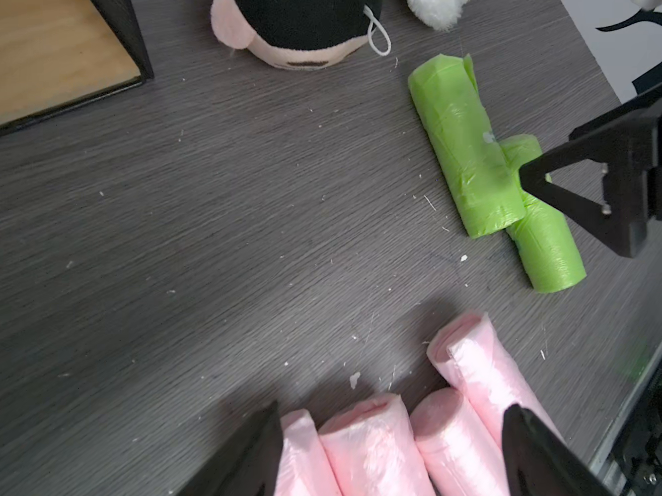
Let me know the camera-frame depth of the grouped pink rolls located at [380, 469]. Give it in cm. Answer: 19.0 centimeters
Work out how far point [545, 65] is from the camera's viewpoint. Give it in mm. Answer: 384 millimeters
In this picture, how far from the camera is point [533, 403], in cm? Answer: 22.7 centimeters
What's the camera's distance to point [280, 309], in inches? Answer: 9.4 inches
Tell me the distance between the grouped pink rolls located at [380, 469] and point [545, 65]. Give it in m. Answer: 0.461 meters
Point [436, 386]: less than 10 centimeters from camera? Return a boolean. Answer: False
